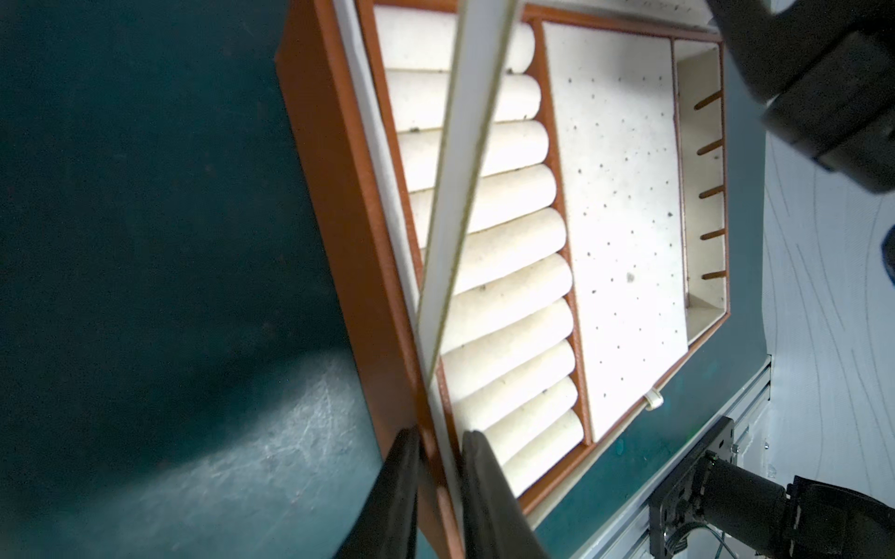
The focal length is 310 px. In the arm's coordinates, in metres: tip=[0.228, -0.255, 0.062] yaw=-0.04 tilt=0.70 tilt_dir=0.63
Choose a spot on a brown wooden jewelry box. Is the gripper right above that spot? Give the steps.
Brown wooden jewelry box: at (354, 219)
Spot straight below the gripper: (444, 449)
Offset right in the picture ≈ -0.026 m
Offset up in the picture ≈ 0.063 m
Picture right, in the arm's axes = (cos(yaw), sin(yaw)) = (cos(-0.04), sin(-0.04)) = (0.999, -0.040)
Picture up, in the arm's axes = (-sin(yaw), cos(yaw)) = (0.040, 0.999)
Move = offset right × picture right + offset up × picture up = -0.026 × (0.999, -0.040) + 0.063 × (0.040, 0.999) = (-0.023, 0.064) m
Goal = tip + move = (0.228, -0.255) + (-0.023, 0.064) = (0.205, -0.191) m
Length of the move = √((-0.023)² + 0.064²) = 0.068 m
Lined up (within 0.02 m)? 0.068 ≥ 0.02, so no
